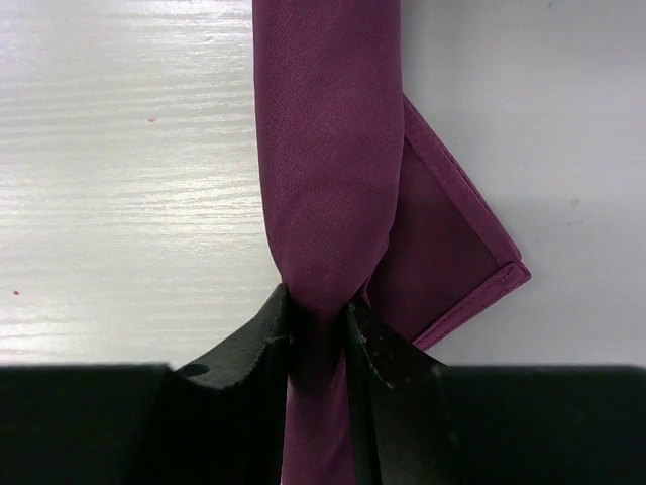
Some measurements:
I want to know how far the napkin at <328, 152> is from the camera. Tell me briefly. Approximately 11.7cm.
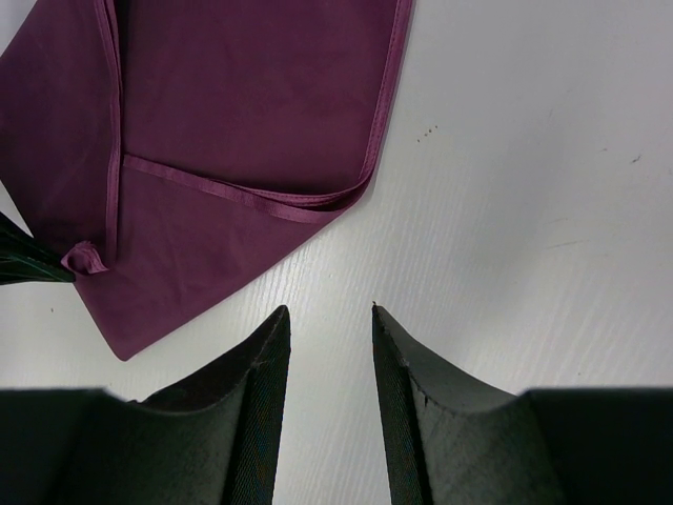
I want to know how far the surface at <660, 220> is from the camera. Tell me briefly. Approximately 20.9cm.
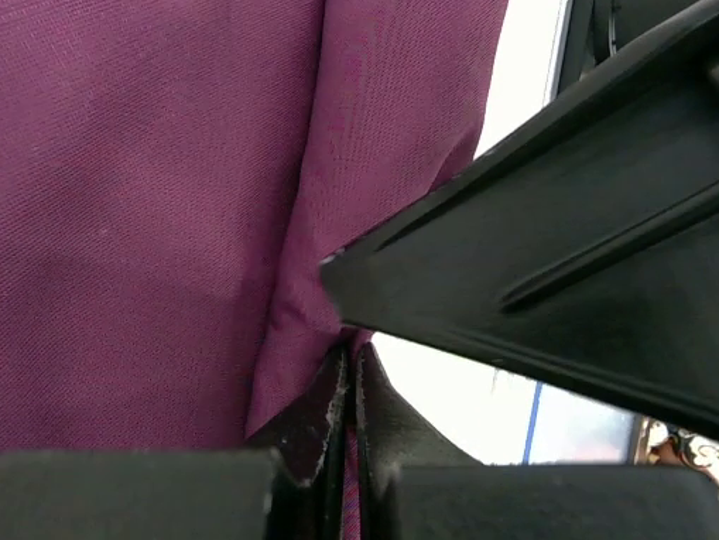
I want to know how far the napkin at <302, 351> is from the camera. Tell me briefly. Approximately 13.8cm.
